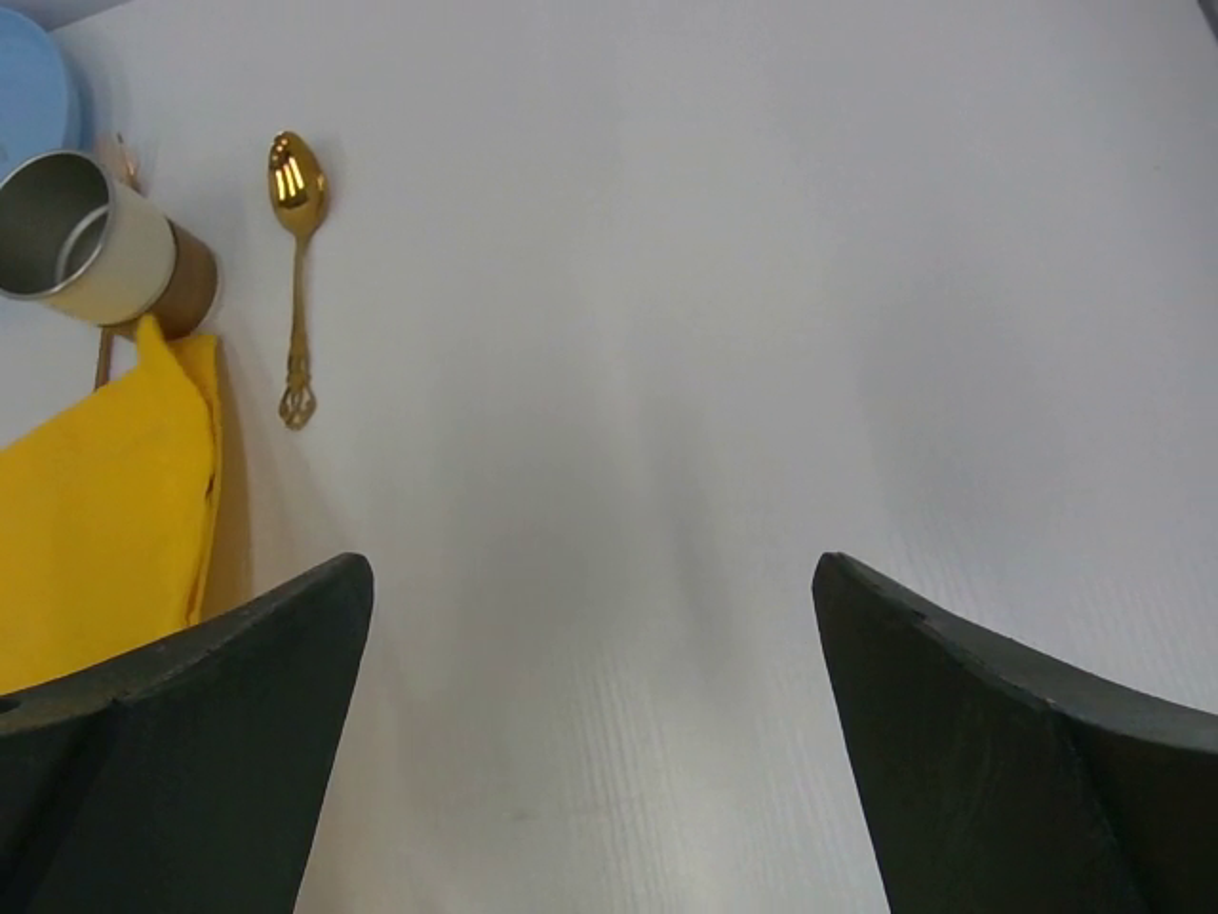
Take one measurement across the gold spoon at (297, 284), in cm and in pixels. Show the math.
Physical size ≈ 16.0 cm
Endpoints: (297, 136), (297, 429)
Size in the image = 429 − 136 = 293 px
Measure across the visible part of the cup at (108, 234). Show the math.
Physical size ≈ 6.7 cm
Endpoints: (83, 318), (124, 186)
Size in the image = √((124 − 83)² + (318 − 186)²) = 138 px
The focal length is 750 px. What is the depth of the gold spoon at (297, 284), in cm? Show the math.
Distance = focal length × physical size / size in the image = 750 × 16.0 / 293 = 41.0 cm
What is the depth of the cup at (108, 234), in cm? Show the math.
Distance = focal length × physical size / size in the image = 750 × 6.7 / 138 = 36.4 cm
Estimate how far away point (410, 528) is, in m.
0.364
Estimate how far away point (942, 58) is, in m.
0.358
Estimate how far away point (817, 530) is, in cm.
32.5
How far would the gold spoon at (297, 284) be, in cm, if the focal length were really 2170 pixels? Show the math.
Distance = focal length × physical size / size in the image = 2170 × 16.0 / 293 = 118.5 cm
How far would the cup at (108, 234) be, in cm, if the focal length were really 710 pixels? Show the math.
Distance = focal length × physical size / size in the image = 710 × 6.7 / 138 = 34.5 cm
